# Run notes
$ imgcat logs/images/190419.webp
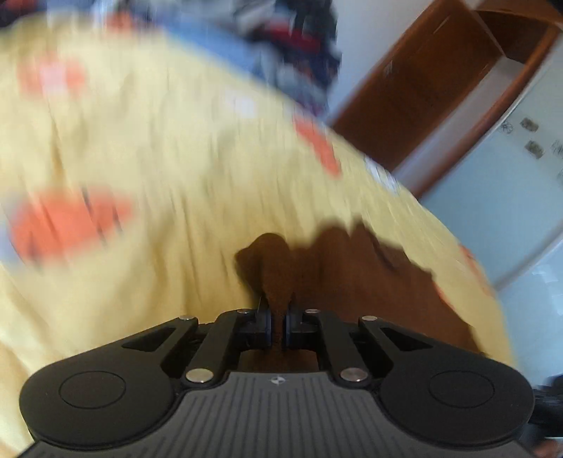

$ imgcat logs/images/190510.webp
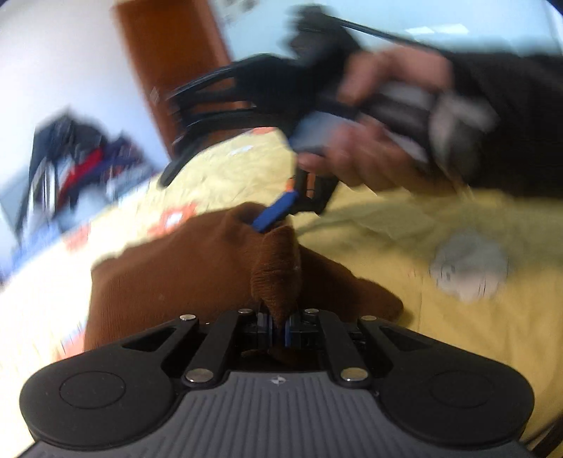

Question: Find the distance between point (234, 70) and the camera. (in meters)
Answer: 0.131m

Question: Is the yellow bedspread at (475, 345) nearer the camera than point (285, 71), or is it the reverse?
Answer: the yellow bedspread at (475, 345)

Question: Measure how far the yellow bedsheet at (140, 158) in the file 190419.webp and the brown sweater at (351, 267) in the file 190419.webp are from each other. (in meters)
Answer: 0.187m

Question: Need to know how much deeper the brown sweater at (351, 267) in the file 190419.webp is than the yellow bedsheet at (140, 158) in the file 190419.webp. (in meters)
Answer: 0.050m

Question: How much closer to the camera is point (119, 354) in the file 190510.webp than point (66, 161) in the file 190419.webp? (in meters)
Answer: 0.062m

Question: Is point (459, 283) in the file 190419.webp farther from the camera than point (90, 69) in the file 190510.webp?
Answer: no

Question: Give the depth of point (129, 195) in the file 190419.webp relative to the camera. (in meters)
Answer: 0.142m

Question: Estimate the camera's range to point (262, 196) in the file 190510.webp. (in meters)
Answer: 0.329m

